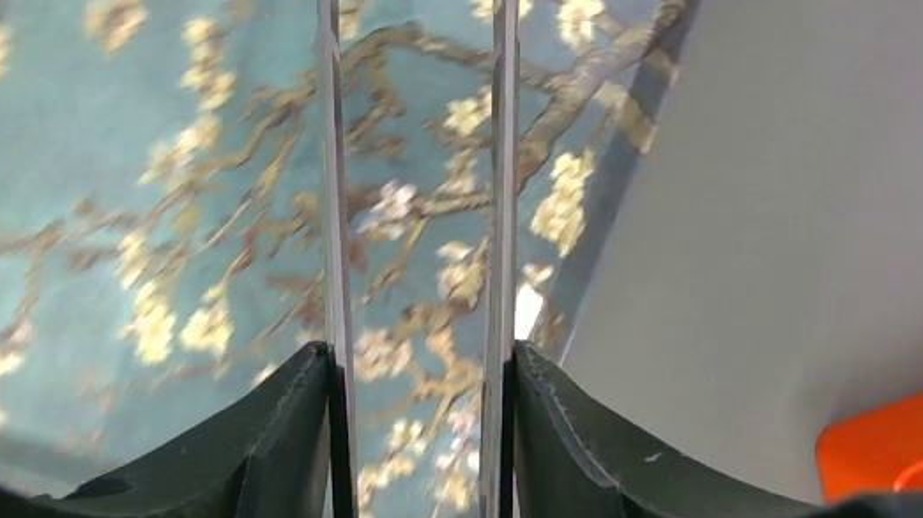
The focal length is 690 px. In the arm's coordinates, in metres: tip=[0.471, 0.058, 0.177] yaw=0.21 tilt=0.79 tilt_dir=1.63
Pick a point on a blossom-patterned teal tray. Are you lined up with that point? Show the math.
Blossom-patterned teal tray: pixel (108, 197)
Spot straight below the gripper: (371, 282)
Gap right in the image ≈ -0.106 m
Gap up in the image ≈ 0.038 m
Image right, in the arm's axes = (cos(yaw), sin(yaw)) = (cos(0.21), sin(0.21)) = (0.978, 0.208)
Image up, in the arm's axes = (-sin(yaw), cos(yaw)) = (-0.208, 0.978)
Move = gap right · image right + gap up · image up = -0.106 · (0.978, 0.208) + 0.038 · (-0.208, 0.978) = (-0.112, 0.015) m
Goal = tip + move = (0.471, 0.058) + (-0.112, 0.015) = (0.359, 0.073) m
Length of the move = √((-0.112)² + 0.015²) = 0.113 m
Lined up (within 0.02 m)? 0.113 ≥ 0.02, so no
